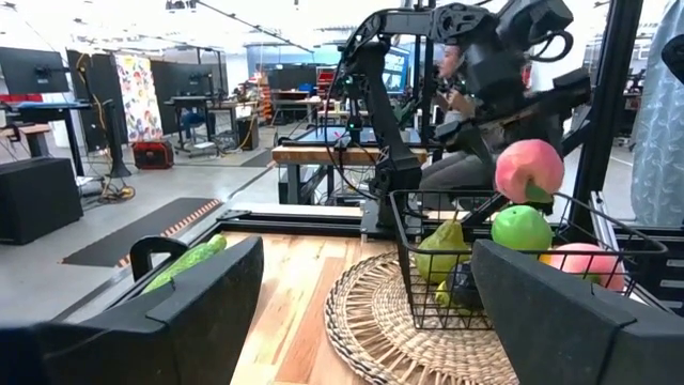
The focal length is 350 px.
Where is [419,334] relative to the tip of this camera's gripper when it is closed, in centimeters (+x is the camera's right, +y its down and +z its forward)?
(8.2, 15.1, 31.3)

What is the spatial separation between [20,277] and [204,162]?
3.08 meters

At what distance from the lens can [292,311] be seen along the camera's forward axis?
0.48 metres

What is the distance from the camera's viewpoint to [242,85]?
5.34 m

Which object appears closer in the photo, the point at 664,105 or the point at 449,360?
the point at 449,360

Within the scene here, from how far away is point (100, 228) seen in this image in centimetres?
286.2

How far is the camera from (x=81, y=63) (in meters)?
3.55

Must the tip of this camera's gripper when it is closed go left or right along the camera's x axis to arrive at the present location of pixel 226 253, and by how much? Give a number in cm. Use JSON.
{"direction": "left", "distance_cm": 4.1}

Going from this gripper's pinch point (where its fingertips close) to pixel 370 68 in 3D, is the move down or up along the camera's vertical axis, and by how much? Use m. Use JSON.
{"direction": "up", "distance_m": 0.259}

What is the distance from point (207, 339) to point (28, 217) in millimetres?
3450

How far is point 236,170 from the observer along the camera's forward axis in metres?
4.56

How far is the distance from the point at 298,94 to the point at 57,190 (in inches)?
134.47

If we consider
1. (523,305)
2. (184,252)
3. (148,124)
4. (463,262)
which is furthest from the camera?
(148,124)

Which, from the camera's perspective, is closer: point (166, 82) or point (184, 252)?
point (184, 252)

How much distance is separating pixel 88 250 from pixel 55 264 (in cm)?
20.9

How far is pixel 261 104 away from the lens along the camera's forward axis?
18.063ft

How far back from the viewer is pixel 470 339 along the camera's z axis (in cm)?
41.1

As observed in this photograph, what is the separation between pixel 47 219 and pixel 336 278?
321.5 cm

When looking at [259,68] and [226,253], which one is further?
[259,68]

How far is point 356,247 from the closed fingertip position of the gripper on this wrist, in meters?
0.56

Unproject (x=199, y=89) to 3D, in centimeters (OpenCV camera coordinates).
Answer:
(-224.2, -163.9, 532.7)

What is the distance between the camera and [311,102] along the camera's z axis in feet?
17.28

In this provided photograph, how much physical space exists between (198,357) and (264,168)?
15.489 ft

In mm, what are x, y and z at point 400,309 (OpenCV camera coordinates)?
(76, 155, 469)

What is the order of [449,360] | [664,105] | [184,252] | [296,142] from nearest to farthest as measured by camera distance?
[449,360], [184,252], [296,142], [664,105]

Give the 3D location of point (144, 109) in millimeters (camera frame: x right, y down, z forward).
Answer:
(-2968, -1274, 5109)

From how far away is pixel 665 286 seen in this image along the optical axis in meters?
0.64
